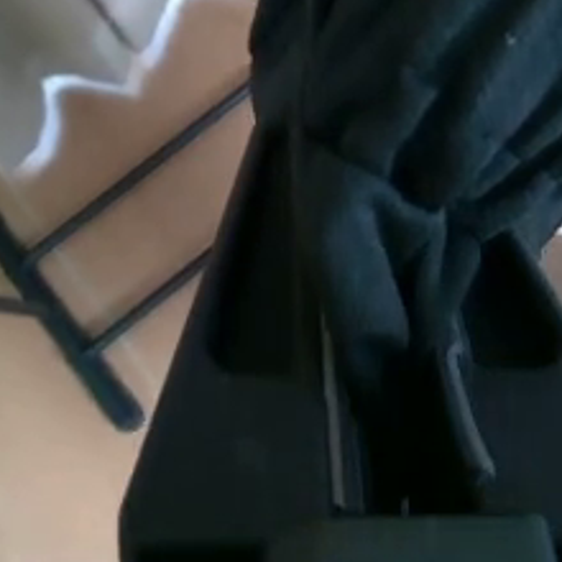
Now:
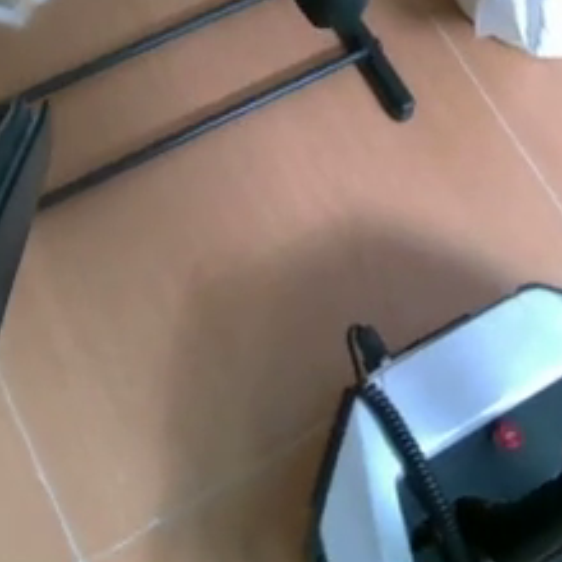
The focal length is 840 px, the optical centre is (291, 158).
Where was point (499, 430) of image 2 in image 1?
out of view
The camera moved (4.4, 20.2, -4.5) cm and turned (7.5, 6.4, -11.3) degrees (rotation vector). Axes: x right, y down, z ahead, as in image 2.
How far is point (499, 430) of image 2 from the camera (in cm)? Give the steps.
In image 1: out of view, so can't triangulate
Estimated depth ~ 91.9 cm
